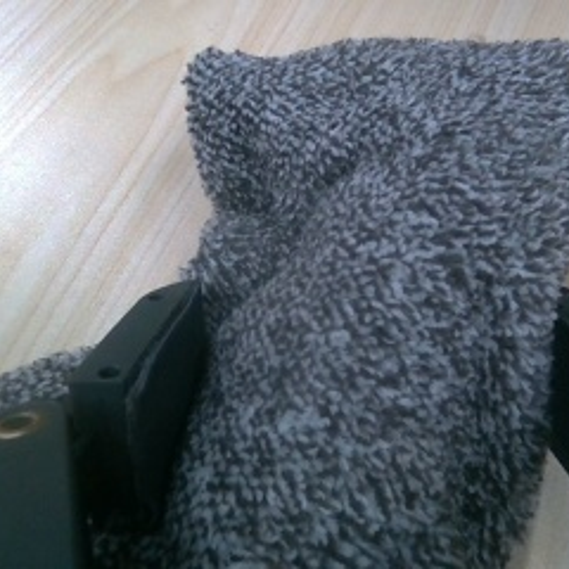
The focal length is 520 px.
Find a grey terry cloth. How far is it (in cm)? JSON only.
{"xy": [404, 155], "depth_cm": 8.3}
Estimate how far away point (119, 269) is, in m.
0.13
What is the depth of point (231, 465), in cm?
6.8
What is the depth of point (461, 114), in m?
0.09
